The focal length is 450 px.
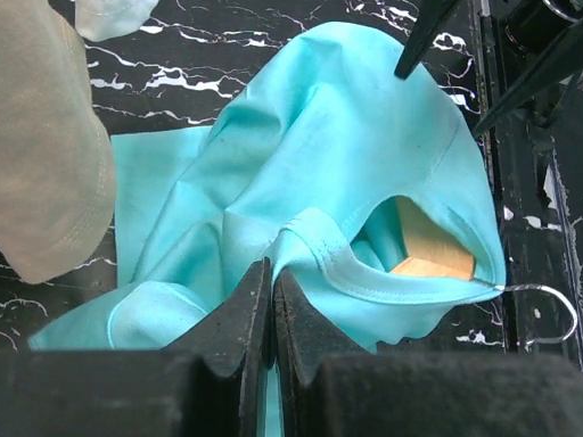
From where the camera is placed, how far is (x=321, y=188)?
30.7 centimetres

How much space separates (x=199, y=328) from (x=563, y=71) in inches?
8.39

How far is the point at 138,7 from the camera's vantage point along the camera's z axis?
0.210 m

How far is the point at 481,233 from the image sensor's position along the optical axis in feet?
0.941

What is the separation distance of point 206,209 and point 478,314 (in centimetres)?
24.3

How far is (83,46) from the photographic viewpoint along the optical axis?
0.208 metres

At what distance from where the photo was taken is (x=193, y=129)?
1.224 feet

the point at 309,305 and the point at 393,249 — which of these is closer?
the point at 309,305

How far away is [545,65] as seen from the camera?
0.714 ft

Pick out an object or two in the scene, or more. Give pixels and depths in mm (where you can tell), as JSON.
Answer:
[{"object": "wooden hanger", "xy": [433, 256]}, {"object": "metal hook", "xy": [574, 311], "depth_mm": 406}, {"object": "neckline", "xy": [313, 235], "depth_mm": 155}]

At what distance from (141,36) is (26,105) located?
0.298 metres

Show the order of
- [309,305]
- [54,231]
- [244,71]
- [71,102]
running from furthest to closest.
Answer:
[244,71] → [54,231] → [71,102] → [309,305]

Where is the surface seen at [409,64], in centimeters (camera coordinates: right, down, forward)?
(6.7, -8.8, 25.6)

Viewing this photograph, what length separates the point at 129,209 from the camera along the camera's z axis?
13.20 inches

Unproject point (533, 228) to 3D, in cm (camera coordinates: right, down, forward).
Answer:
(23.1, 0.9, 43.0)

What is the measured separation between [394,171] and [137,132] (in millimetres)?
209

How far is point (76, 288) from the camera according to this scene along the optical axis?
31.0 cm

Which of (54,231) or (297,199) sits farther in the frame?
(297,199)
